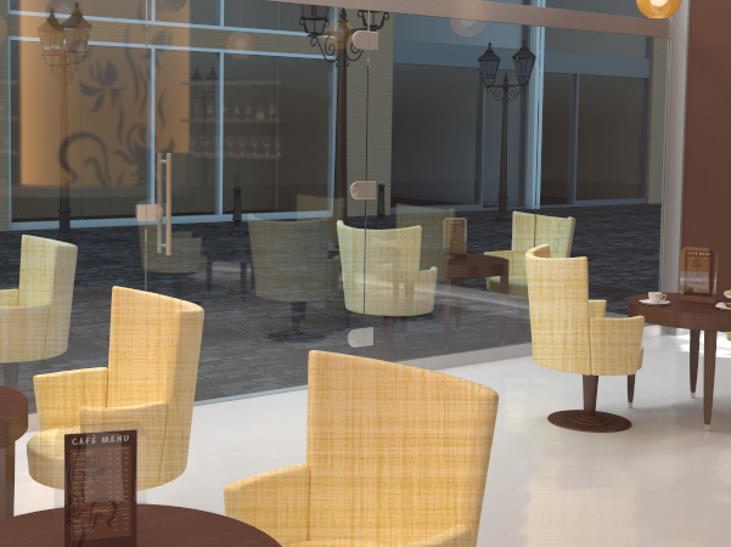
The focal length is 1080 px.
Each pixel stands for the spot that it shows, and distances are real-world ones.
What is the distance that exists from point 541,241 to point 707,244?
163 cm

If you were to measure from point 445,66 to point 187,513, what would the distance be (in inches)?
207

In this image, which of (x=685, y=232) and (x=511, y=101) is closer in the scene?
(x=511, y=101)

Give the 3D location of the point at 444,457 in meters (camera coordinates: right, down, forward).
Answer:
(0.22, 0.52, 3.14)

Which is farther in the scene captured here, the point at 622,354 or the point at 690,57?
the point at 690,57

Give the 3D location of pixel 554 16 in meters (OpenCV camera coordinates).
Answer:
(1.42, -1.95, 8.16)

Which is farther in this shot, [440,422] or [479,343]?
[479,343]

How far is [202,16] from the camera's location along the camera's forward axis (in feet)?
20.8

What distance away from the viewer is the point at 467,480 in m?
2.85

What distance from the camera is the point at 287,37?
672 cm

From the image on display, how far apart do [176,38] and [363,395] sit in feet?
11.8

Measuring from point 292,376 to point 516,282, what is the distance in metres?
2.09

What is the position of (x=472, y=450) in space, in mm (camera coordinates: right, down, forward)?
(273, 454, 2838)

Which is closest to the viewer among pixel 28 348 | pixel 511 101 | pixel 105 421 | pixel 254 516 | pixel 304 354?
pixel 254 516

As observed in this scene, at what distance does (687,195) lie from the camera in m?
9.19

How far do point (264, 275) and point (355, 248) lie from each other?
737mm

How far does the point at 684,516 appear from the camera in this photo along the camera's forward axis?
16.3ft

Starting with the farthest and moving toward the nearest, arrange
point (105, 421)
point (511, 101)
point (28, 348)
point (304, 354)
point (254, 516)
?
point (511, 101), point (304, 354), point (28, 348), point (105, 421), point (254, 516)

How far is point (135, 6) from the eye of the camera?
606 centimetres

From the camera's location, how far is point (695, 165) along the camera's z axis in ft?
29.9

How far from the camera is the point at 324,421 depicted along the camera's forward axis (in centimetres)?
330

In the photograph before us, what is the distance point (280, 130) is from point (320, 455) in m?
3.78

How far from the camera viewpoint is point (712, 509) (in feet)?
16.6
